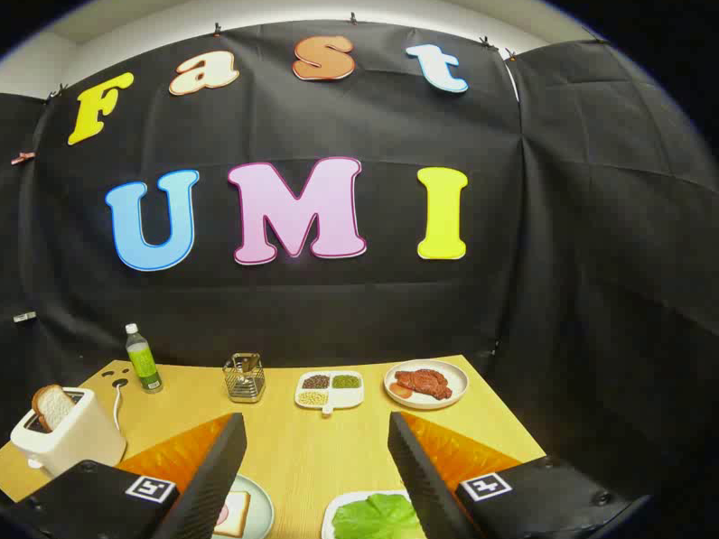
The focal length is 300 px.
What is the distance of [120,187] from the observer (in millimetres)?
674

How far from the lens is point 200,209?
28.85 inches

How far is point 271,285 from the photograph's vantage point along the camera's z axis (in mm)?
795

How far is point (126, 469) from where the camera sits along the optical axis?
0.178ft

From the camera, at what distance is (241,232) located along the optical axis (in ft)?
2.49

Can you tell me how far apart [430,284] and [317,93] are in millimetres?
753

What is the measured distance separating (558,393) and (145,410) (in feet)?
4.04

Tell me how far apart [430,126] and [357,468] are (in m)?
1.02

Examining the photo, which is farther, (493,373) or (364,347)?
(493,373)

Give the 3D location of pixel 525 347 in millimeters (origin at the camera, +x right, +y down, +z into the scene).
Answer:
(595, 291, 895)

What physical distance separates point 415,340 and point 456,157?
67.3 cm

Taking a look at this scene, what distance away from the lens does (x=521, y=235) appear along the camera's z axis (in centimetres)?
94.3

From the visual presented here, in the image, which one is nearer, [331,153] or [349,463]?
[349,463]

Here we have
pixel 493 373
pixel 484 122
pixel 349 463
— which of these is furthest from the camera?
pixel 493 373

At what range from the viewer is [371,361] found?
34.21 inches

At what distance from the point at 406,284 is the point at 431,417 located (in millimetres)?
441

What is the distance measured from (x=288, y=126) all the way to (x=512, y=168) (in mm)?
752

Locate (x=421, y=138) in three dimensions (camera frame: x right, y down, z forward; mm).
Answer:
(199, -460, 813)

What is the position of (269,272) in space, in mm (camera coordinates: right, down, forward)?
(-246, 6, 788)

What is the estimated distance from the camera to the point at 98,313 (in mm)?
714

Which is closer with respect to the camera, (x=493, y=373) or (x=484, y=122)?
(x=484, y=122)

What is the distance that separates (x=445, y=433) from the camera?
0.11m

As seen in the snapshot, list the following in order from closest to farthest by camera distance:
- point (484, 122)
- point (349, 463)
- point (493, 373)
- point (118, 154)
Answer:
point (349, 463) < point (118, 154) < point (484, 122) < point (493, 373)
